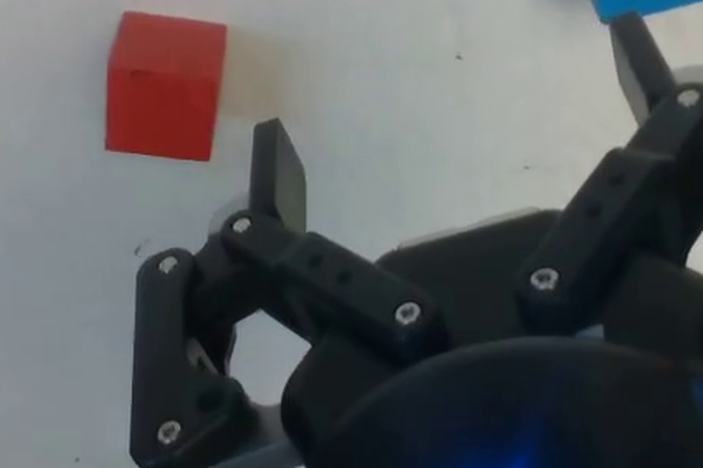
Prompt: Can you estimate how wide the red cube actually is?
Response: Looks like 49 millimetres.

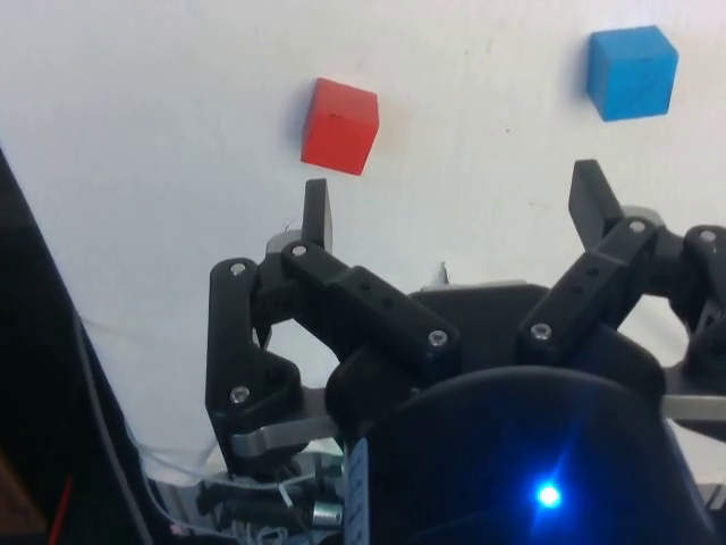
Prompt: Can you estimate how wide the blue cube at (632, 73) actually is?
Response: Looks like 77 millimetres.

